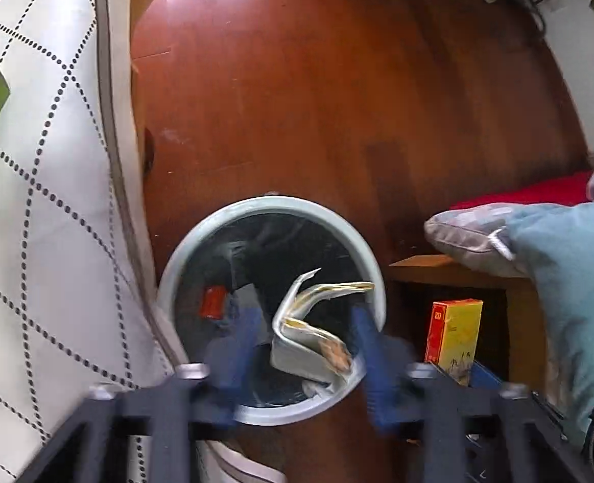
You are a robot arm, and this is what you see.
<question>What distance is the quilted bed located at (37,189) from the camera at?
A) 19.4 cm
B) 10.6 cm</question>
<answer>B</answer>
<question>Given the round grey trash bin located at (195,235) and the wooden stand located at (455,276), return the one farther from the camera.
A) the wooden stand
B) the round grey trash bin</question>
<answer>A</answer>
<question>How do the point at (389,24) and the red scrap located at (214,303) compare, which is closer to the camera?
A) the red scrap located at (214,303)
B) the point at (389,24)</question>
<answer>A</answer>
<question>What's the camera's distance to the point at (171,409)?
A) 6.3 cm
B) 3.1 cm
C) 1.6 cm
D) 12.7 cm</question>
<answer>A</answer>
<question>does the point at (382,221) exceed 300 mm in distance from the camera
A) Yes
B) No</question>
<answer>A</answer>
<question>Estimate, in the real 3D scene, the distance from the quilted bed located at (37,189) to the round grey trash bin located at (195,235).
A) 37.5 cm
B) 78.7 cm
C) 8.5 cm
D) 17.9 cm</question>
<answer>D</answer>
